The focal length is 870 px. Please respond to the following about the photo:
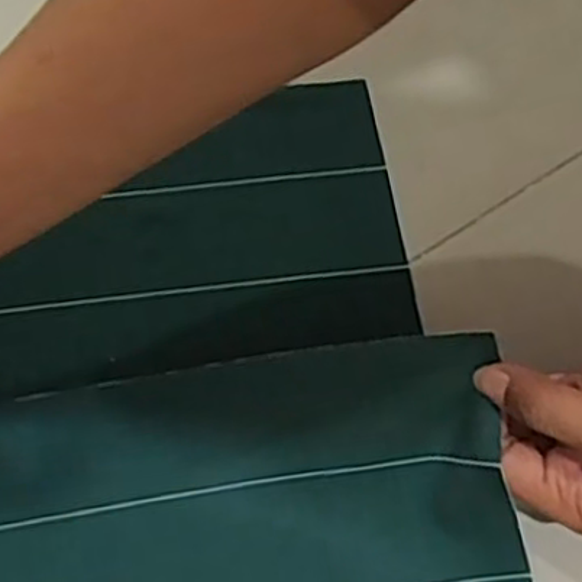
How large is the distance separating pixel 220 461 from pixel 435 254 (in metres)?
0.163

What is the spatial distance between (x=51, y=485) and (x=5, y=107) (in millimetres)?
199

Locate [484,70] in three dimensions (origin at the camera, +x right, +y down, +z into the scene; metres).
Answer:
(0.116, -0.135, 0.538)

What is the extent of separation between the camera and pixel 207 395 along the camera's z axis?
1.416ft

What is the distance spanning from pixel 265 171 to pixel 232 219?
0.116 ft

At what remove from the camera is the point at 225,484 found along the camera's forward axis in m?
0.429

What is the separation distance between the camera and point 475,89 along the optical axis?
53.3cm

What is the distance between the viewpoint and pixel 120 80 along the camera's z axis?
30.1 centimetres

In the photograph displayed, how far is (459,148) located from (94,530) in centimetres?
29.2

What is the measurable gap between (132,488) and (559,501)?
0.195 m

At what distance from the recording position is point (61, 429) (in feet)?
1.394

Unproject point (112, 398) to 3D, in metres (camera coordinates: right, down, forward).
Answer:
(-0.089, 0.053, 0.429)

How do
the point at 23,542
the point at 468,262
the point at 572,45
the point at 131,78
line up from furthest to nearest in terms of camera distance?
the point at 572,45, the point at 468,262, the point at 23,542, the point at 131,78

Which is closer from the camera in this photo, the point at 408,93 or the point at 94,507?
the point at 94,507

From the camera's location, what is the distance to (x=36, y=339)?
0.439 metres

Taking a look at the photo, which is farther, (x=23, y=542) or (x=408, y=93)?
(x=408, y=93)

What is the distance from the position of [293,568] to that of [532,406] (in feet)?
0.443

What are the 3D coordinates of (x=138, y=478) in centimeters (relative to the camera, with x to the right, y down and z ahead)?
(-7.5, 9.1, 42.6)

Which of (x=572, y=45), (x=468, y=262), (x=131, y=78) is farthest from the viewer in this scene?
(x=572, y=45)

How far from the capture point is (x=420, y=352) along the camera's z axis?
16.62 inches

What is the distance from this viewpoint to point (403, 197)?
19.47 inches

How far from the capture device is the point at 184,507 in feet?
1.396
